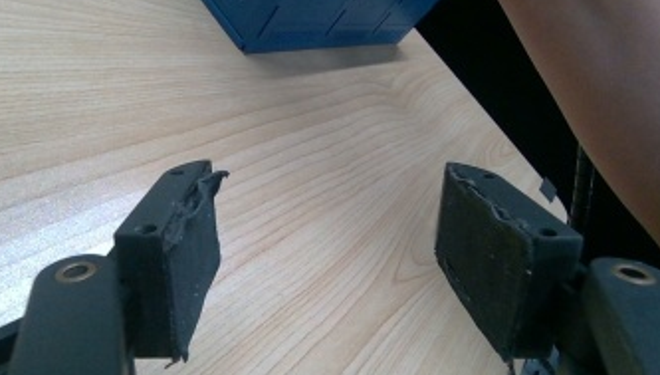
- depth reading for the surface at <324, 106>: 13 inches
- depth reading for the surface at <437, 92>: 19 inches
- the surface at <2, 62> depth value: 7 inches
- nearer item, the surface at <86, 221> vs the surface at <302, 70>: The surface at <86, 221>
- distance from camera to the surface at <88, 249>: 6 inches
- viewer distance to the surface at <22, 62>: 7 inches
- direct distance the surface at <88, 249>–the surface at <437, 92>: 16 inches
